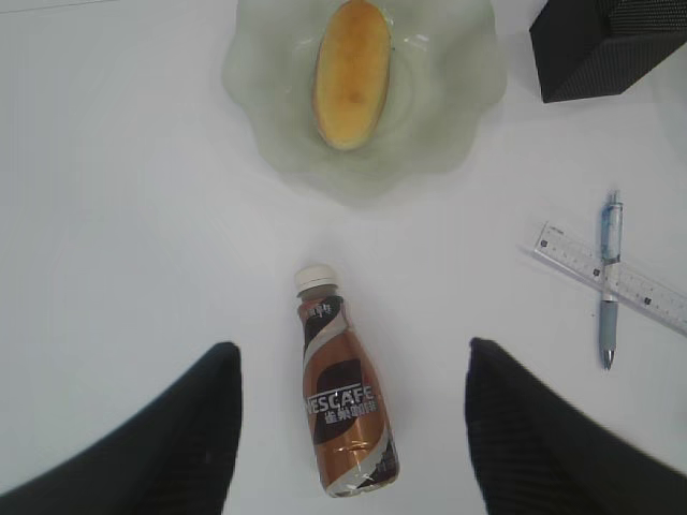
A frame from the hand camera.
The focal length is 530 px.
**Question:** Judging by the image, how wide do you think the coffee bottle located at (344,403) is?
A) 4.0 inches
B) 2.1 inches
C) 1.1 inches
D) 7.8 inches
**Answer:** B

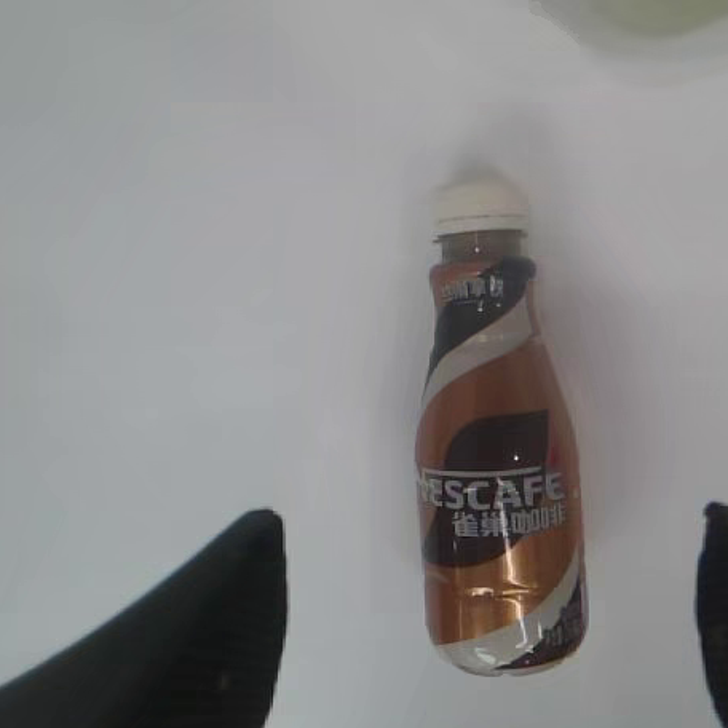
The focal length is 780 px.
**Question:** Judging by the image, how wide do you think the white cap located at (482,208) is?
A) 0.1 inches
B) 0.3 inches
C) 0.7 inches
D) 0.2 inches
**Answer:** C

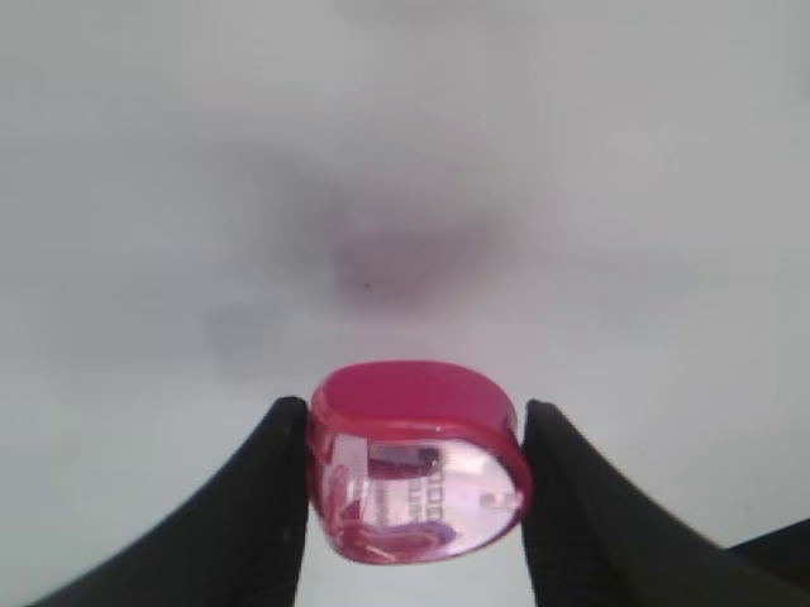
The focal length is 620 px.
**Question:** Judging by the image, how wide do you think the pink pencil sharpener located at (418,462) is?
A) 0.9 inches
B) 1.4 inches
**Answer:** B

